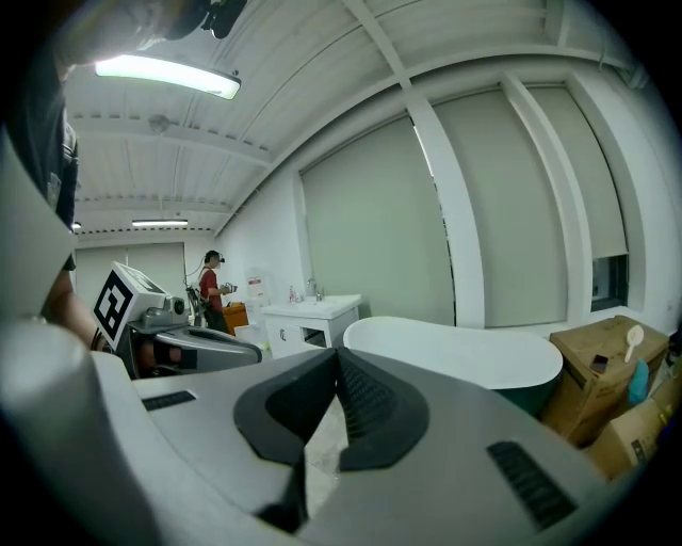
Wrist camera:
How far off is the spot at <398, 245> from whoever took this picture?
1.40 meters
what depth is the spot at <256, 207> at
2.58 meters
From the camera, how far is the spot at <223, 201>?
2.81 meters
